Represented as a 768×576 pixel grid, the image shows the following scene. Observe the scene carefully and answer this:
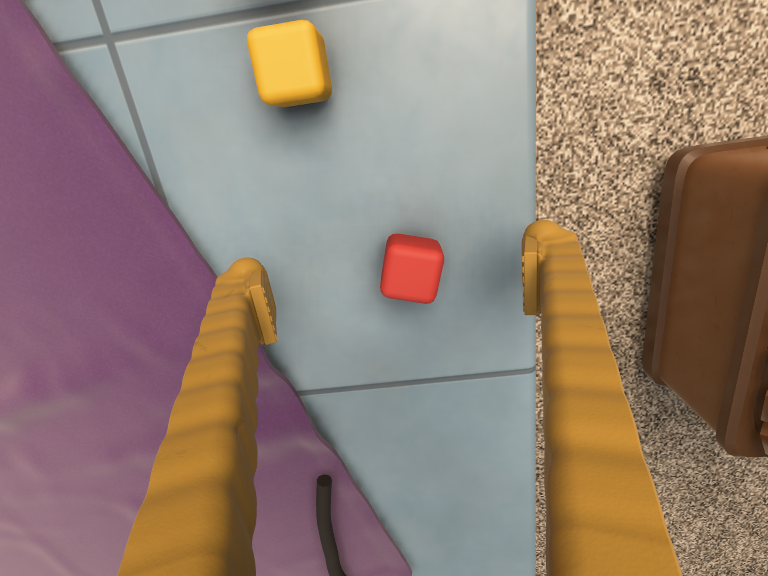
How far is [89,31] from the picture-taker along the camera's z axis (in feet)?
0.72

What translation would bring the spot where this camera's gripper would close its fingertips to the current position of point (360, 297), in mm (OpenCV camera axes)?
(-22, 15, 39)

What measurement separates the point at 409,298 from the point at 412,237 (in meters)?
0.04

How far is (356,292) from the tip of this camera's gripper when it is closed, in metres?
0.05

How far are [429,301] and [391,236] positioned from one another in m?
0.05

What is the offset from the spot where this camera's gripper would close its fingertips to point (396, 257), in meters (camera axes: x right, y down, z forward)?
(0.001, -0.008, -0.007)

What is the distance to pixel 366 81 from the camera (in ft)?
0.73

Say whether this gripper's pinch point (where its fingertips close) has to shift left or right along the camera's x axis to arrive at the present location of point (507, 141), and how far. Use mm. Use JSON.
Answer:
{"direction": "right", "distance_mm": 65}

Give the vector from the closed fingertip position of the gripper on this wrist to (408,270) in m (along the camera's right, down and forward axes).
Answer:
(0.008, -0.001, -0.005)

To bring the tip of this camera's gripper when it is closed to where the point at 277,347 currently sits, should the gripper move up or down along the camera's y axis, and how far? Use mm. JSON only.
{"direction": "down", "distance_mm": 51}

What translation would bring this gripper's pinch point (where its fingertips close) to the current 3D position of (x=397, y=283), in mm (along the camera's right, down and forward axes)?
(2, 6, -2)

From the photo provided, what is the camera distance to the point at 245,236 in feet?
0.85

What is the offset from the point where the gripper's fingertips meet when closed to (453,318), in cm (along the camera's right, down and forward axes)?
(4.2, 3.0, 4.3)

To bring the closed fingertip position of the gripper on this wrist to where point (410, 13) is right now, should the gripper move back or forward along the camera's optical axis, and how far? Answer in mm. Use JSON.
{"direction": "back", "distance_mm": 22}

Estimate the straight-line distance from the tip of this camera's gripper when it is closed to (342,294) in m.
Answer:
0.05

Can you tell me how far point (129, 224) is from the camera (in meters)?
0.26

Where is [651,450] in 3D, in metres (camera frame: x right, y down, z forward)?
(0.804, 0.489, 1.218)

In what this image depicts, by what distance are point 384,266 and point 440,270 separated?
3.2 cm

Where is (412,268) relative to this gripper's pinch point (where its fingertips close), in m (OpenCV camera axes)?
(0.010, -0.002, -0.005)

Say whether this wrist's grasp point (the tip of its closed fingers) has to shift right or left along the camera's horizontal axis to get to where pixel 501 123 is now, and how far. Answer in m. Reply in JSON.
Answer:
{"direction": "right", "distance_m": 0.061}
